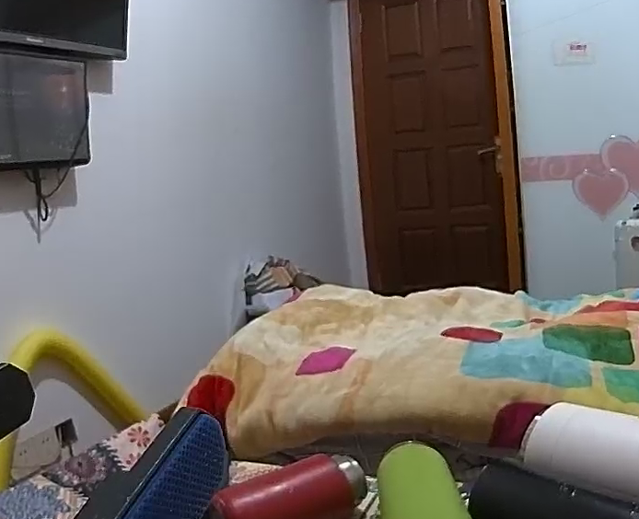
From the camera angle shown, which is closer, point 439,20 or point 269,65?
point 269,65

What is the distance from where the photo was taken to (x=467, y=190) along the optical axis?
282.9 centimetres

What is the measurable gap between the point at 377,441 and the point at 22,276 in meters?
1.07

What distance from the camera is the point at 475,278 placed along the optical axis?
287.4cm

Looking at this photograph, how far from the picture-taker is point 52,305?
4.647ft

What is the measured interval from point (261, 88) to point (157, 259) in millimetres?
973

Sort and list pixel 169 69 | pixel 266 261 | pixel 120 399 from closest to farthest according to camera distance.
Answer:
1. pixel 120 399
2. pixel 169 69
3. pixel 266 261

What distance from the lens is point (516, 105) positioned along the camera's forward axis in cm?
211.2

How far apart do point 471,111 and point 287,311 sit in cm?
204.2

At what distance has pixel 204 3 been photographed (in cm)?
200.8

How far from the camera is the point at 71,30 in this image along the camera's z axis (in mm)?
1364

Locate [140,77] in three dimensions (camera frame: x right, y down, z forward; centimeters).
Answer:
(-60.6, -57.4, 172.9)

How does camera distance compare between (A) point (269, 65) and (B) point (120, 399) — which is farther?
(A) point (269, 65)

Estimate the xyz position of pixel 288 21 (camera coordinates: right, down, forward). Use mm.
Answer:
(-192, -1136, 2592)

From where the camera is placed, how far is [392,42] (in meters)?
2.90

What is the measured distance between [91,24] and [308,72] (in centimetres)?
152.8

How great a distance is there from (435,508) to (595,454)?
0.12m

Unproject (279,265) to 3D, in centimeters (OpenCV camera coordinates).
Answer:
(-16.3, 2.4, 229.8)

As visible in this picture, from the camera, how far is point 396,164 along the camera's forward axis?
299.2 cm

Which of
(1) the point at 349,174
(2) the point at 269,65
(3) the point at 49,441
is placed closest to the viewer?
(3) the point at 49,441

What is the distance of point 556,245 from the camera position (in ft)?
6.95

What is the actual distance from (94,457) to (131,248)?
992 mm
